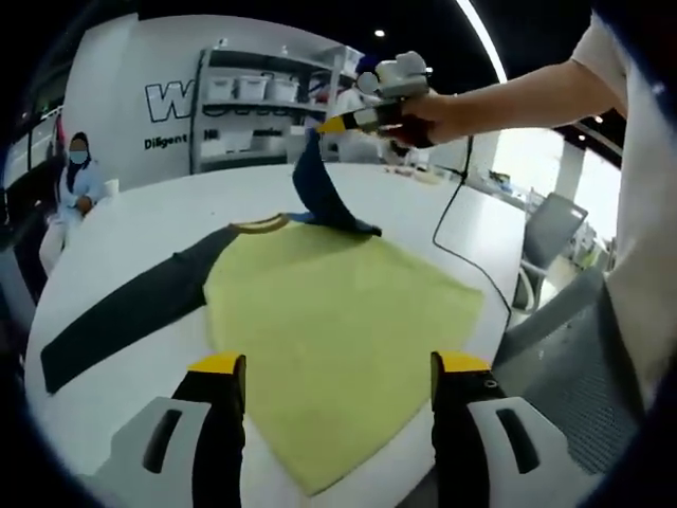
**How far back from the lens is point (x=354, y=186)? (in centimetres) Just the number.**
86.6

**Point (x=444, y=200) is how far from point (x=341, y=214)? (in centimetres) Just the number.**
71.1

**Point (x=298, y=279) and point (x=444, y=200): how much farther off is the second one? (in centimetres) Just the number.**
63.2

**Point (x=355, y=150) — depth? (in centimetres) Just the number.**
163.4

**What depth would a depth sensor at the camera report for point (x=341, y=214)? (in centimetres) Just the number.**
43.9

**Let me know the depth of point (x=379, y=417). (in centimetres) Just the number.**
15.7

